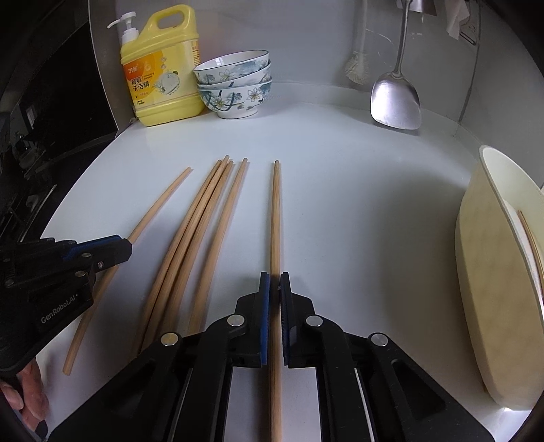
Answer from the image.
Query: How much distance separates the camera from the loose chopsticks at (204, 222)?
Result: 15.9 centimeters
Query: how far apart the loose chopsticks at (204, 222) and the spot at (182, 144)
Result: 16.1 centimeters
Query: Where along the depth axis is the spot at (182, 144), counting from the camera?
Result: 25.0 centimeters
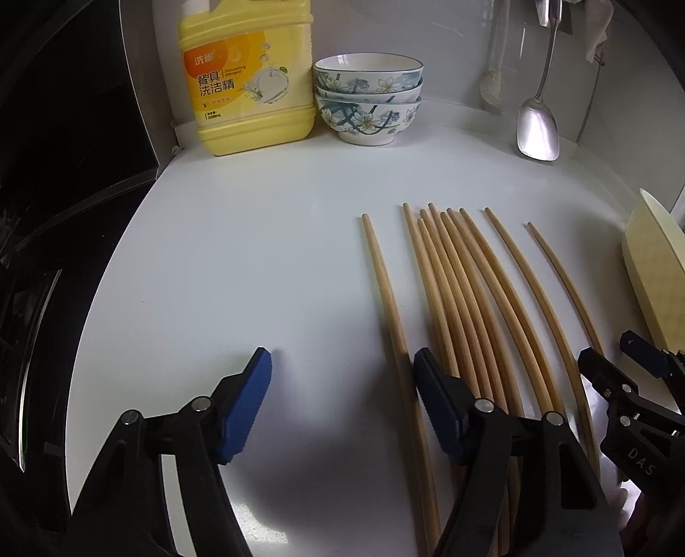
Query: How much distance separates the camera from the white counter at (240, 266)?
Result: 16.1 centimeters
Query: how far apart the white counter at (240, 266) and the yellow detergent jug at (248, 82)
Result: 19.5 centimeters
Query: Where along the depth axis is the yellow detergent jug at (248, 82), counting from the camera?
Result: 19.1 centimeters
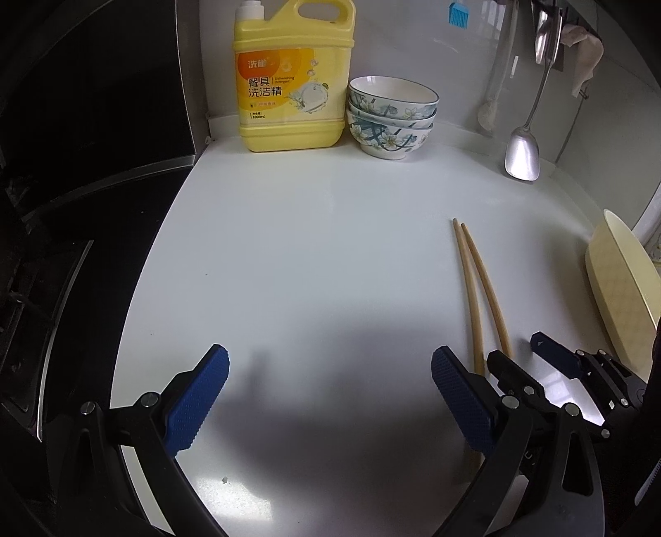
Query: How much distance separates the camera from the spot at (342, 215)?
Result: 23.1 centimeters
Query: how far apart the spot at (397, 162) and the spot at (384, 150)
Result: 3.1 centimeters
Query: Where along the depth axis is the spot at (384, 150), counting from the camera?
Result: 28.9 centimeters
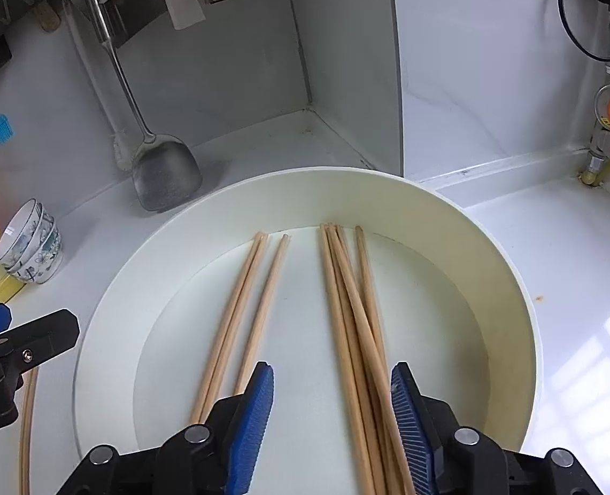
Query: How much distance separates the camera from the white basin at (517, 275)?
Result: 15.7 centimeters
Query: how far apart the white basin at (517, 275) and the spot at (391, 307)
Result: 9.4 centimeters
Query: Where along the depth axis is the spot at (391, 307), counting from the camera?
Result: 22.6 centimeters
